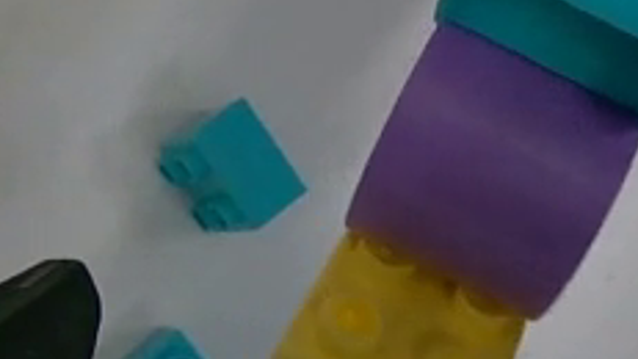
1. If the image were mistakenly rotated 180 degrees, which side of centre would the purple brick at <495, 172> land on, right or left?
Left.
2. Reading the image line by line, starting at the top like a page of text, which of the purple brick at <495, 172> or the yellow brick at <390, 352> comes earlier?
The purple brick.
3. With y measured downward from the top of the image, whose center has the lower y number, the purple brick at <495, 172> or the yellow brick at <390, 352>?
The purple brick.
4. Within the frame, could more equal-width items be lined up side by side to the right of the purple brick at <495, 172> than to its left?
No.
